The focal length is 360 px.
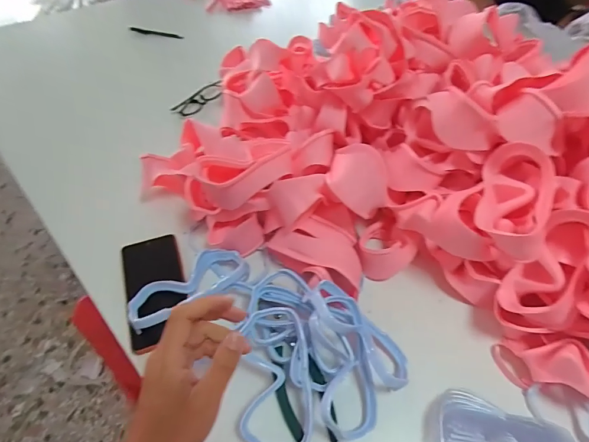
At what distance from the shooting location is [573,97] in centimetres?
39.5

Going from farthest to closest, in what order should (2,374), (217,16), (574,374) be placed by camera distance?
(2,374), (217,16), (574,374)

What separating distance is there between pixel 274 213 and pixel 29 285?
1396 mm

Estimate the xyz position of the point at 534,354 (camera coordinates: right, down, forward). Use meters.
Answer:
(0.284, 0.158, 0.409)

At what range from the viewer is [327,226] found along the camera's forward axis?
494mm

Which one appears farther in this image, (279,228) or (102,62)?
(102,62)

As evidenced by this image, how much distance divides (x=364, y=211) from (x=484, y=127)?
0.604 ft

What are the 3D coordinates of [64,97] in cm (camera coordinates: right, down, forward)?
(-57.9, -31.1, 94.8)

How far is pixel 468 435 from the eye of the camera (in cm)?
37.0

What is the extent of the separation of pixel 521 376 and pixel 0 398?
1.426m

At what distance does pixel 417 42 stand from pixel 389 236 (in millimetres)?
298

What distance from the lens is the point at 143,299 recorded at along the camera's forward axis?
0.473 metres

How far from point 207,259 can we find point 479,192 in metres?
0.375

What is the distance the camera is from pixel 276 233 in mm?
509

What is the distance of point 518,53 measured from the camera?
19.61 inches

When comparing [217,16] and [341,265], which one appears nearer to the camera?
[341,265]

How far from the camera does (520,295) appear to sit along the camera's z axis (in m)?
0.445

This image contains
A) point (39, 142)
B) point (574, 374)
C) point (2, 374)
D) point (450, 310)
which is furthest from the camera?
point (2, 374)

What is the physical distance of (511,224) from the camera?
436 millimetres

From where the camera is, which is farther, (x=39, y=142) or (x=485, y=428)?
(x=39, y=142)

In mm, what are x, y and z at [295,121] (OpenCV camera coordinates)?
(3, -165, 599)

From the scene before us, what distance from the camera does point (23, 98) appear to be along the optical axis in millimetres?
836

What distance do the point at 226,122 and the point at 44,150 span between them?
458mm
